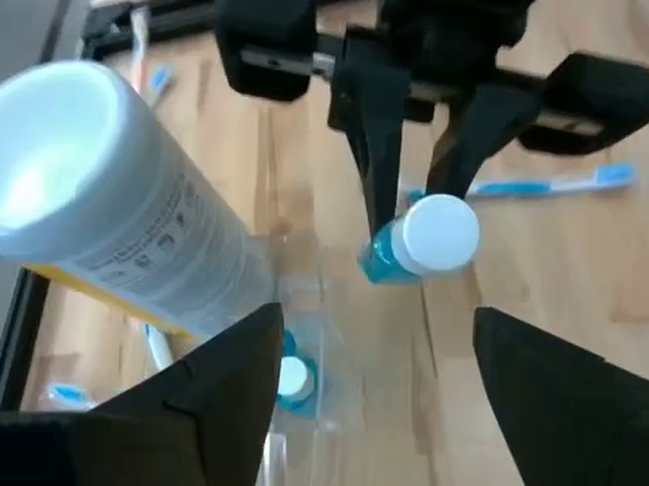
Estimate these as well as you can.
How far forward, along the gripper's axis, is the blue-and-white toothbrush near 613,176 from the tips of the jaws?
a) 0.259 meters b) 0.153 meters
a)
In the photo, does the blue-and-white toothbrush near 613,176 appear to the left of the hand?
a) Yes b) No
b)
